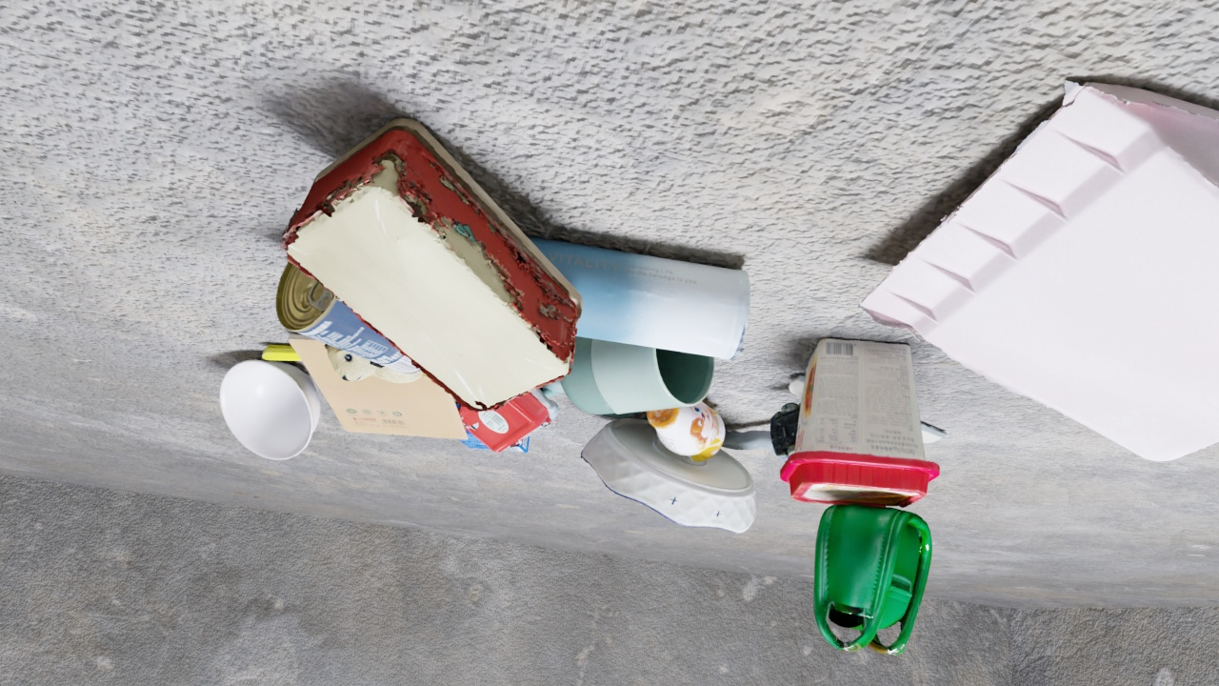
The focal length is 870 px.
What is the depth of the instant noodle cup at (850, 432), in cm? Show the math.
Edge pixels: (859, 340), (859, 504)
Physical span ~ 13.8 cm
Apparent span = 504 - 340 = 164 px
Distance from the camera = focal length * physical span / apparent span = 870 * 13.8 / 164 = 73.2 cm
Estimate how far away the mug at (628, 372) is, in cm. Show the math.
Edge pixels: (566, 376), (706, 395)
Physical span ~ 11.5 cm
Apparent span = sqrt((706 - 566)**2 + (395 - 376)**2) = 141 px
Distance from the camera = focal length * physical span / apparent span = 870 * 11.5 / 141 = 71.0 cm
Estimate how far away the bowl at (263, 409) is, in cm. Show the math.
Edge pixels: (220, 407), (321, 407)
Physical span ~ 11.3 cm
Apparent span = 321 - 220 = 101 px
Distance from the camera = focal length * physical span / apparent span = 870 * 11.3 / 101 = 97.3 cm
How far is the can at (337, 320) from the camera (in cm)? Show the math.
Edge pixels: (287, 262), (418, 372)
Physical span ~ 12.9 cm
Apparent span = sqrt((418 - 287)**2 + (372 - 262)**2) = 171 px
Distance from the camera = focal length * physical span / apparent span = 870 * 12.9 / 171 = 65.6 cm
